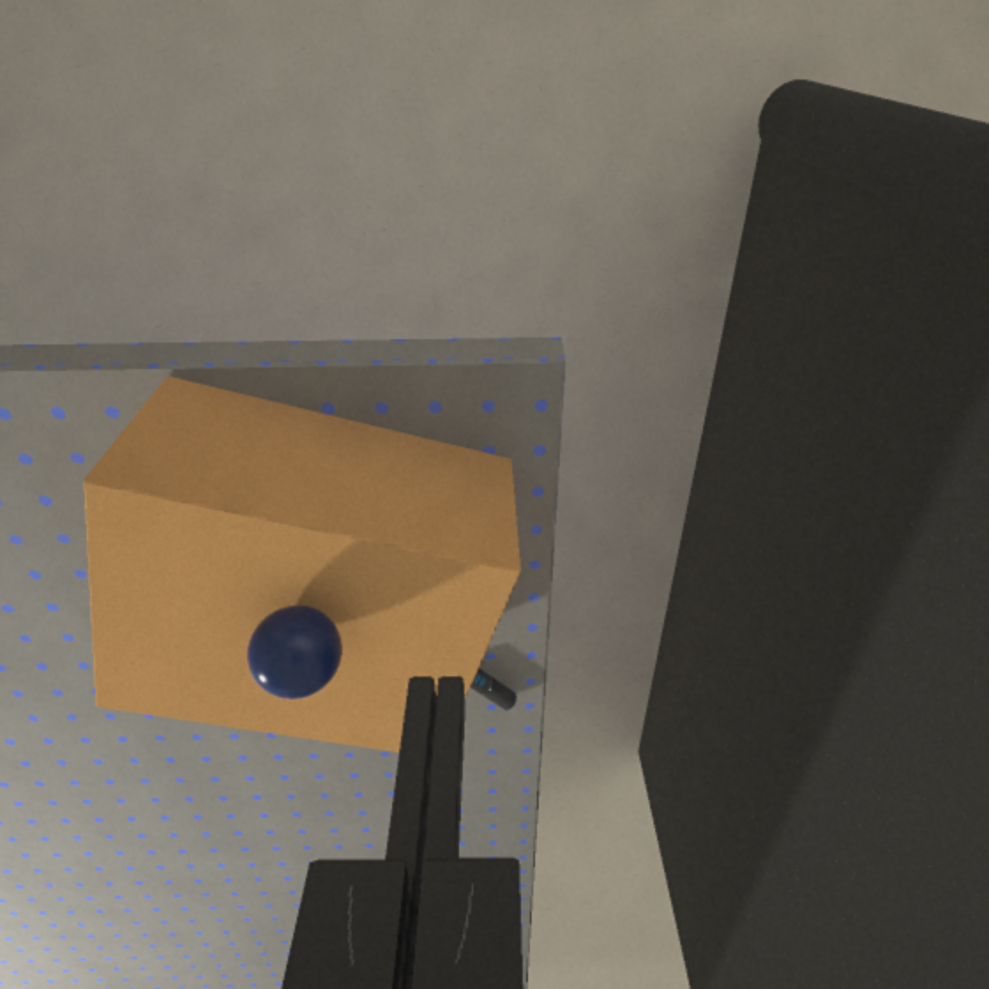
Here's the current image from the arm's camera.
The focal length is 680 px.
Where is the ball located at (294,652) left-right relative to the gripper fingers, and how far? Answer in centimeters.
left 6.9 centimeters

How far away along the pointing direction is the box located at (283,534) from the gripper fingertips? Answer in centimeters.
12.4 centimeters

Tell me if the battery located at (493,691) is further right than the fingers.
yes

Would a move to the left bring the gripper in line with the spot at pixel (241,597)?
yes

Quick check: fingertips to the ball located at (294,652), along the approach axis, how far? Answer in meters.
0.092 meters

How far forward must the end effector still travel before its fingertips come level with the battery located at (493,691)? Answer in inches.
8.3 inches

